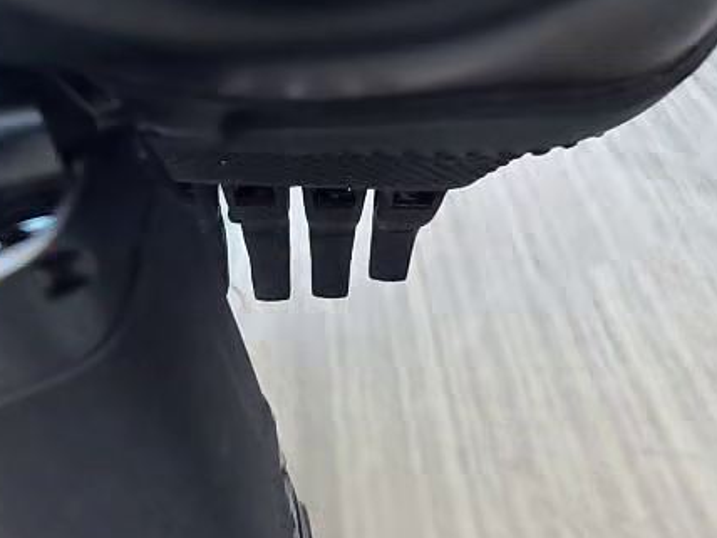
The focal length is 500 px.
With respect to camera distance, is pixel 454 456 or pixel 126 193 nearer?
pixel 126 193

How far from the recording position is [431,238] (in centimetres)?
64.3

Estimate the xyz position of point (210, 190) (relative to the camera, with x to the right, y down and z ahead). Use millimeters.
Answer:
(-33, -17, 108)

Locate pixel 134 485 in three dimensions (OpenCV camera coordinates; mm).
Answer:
(-27, 26, 60)

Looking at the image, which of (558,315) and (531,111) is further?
(558,315)

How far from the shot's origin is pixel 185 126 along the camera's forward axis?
0.192 ft

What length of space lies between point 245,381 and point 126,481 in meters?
0.020

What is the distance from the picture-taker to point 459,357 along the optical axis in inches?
21.44

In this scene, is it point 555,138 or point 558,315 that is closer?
point 555,138

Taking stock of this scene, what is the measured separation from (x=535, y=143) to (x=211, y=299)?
0.166ft

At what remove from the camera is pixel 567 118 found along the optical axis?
7.1cm

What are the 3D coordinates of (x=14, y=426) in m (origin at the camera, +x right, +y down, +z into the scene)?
(-0.037, 0.017, 0.052)

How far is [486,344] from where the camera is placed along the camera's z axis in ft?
1.754

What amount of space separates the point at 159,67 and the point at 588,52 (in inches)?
2.05

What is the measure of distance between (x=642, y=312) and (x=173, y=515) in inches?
19.29

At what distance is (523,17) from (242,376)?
58 mm

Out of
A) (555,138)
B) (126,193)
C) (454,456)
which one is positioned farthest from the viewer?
(454,456)

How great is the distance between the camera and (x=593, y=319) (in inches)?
19.25

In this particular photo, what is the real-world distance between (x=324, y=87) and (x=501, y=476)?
0.479 metres

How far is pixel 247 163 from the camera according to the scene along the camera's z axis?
0.070 meters

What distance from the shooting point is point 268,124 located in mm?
61

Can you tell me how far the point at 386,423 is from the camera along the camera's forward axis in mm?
558

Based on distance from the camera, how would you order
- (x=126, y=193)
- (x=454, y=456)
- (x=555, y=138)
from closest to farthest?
1. (x=126, y=193)
2. (x=555, y=138)
3. (x=454, y=456)
